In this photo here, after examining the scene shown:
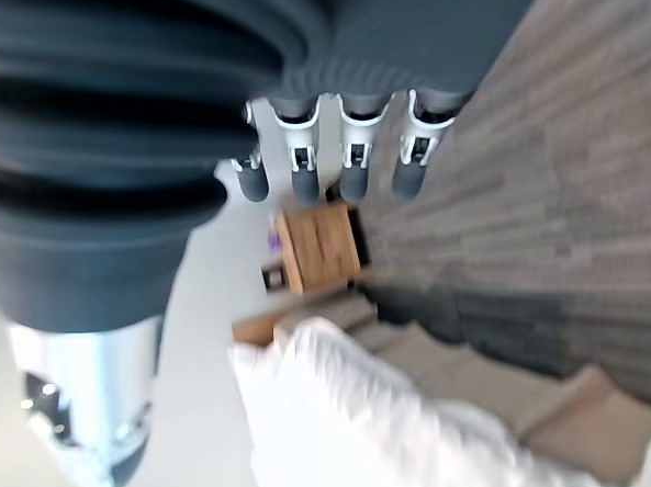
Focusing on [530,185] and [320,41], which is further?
[530,185]

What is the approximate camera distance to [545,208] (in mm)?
820

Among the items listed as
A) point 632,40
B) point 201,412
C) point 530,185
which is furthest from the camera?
point 201,412

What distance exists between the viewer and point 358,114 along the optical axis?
5.08 inches

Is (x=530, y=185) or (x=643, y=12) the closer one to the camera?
(x=643, y=12)

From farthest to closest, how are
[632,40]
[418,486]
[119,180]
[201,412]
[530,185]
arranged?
[201,412]
[530,185]
[632,40]
[418,486]
[119,180]

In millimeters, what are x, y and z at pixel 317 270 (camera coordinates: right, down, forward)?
(-34, 116, 1480)

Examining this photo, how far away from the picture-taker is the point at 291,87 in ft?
0.28

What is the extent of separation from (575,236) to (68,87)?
0.92 metres

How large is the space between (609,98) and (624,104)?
29mm

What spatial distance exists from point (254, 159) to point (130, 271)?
8.5 centimetres

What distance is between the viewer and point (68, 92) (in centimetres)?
4.7

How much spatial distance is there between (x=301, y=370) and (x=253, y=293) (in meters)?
0.68

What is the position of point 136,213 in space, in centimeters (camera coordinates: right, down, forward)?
(-3.4, -0.5, 6.1)

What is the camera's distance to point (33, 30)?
0.131 ft

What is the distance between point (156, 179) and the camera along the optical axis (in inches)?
2.50

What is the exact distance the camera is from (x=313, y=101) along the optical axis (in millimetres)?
121

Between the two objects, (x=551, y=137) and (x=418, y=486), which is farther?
(x=551, y=137)

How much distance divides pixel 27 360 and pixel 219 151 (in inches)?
2.57

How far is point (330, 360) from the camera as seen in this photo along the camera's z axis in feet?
2.82

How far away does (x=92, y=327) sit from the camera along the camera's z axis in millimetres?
71

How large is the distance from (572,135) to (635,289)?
321 mm

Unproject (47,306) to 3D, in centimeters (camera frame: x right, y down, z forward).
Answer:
(-5.6, 1.3, 6.6)
